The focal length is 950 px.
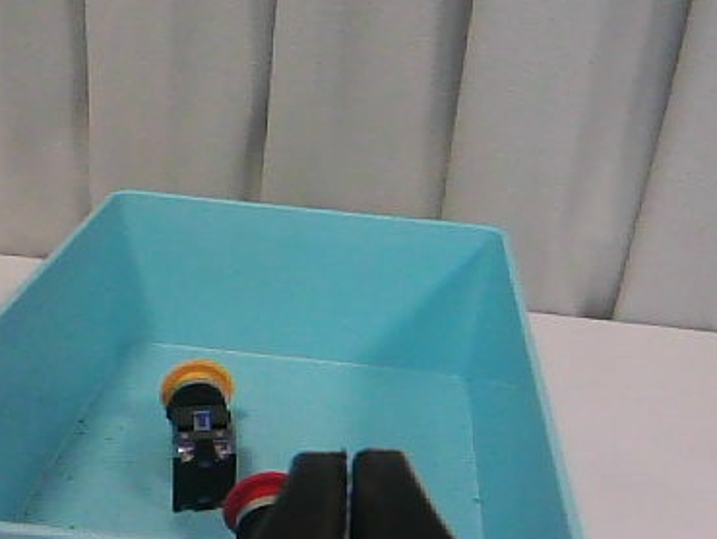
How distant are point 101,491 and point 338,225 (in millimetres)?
203

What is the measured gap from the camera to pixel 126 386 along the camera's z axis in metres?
0.55

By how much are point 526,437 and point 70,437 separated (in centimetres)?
24.4

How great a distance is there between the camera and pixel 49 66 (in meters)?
0.65

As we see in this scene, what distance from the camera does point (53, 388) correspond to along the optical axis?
1.555ft

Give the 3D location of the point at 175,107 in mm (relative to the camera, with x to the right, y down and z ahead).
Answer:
(-125, -110, 651)

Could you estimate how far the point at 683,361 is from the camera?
2.144 feet

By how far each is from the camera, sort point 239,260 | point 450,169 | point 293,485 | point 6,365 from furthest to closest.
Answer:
point 450,169 > point 239,260 > point 6,365 > point 293,485

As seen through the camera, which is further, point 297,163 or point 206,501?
point 297,163

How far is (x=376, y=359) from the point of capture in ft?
1.96

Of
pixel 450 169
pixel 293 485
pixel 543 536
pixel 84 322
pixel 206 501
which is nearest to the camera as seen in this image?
pixel 293 485

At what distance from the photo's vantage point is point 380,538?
0.09 m

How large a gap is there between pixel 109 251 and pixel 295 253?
0.354 ft

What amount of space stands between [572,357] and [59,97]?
394 mm

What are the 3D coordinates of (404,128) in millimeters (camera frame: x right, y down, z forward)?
(31, -95, 645)

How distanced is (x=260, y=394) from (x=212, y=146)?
196 mm

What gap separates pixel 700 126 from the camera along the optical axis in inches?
24.40

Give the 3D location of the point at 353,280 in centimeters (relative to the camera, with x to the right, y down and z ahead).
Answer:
(-0.3, 0.6, 57.7)

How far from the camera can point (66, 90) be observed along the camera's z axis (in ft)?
2.17

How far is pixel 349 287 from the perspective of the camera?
579mm

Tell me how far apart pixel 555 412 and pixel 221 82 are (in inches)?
12.03

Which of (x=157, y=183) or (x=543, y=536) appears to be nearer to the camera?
(x=543, y=536)

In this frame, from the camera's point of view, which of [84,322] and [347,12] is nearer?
[84,322]
